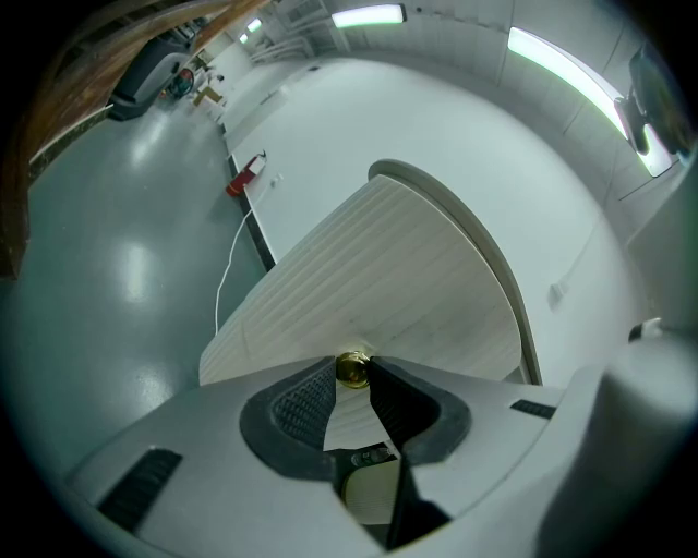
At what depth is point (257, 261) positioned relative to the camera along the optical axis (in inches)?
41.24

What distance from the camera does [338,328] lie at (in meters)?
0.106

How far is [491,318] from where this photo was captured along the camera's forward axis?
9.3 cm

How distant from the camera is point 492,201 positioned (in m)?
0.664

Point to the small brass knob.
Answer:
(352, 368)

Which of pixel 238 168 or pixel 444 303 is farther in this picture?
pixel 238 168

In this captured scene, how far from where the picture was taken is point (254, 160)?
3.498 feet

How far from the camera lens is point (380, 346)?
0.336 ft

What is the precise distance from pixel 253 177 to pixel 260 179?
0.060 meters

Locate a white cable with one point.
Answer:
(226, 273)

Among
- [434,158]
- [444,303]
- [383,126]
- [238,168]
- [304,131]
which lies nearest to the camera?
[444,303]

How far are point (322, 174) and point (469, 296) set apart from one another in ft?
3.916

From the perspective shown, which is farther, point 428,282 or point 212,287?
point 212,287

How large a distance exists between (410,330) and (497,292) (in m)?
0.069

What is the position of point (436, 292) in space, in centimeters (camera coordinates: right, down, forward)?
(5.5, 0.9, 9.8)

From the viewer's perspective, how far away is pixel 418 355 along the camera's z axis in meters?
0.100

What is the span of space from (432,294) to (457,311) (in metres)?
0.021

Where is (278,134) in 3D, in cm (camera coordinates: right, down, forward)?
(-72.1, -143.7, 124.1)

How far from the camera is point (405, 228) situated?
102 millimetres

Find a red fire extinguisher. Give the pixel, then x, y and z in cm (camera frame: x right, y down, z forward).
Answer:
[245, 176], at (-89.1, -87.2, 111.7)
